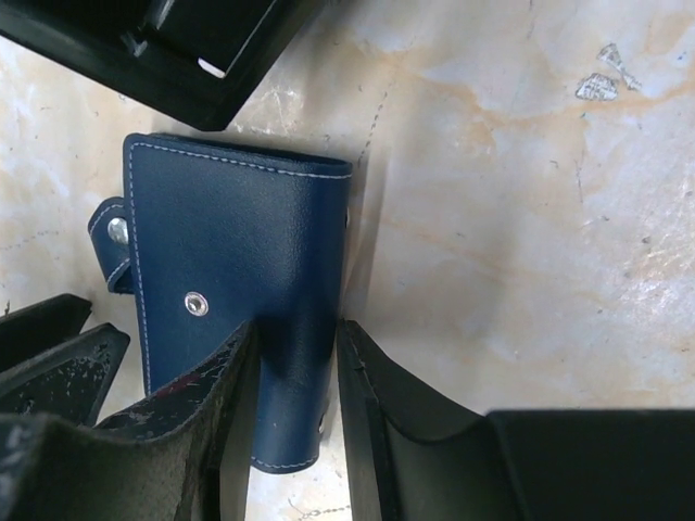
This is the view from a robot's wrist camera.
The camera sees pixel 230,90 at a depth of 108 millimeters.
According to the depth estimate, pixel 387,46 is 123 millimeters from the camera.
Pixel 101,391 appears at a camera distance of 167 millimeters.
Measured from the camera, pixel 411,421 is 72 millimeters away.
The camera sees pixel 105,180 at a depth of 172 millimeters.
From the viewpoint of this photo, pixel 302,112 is 136 millimeters away.
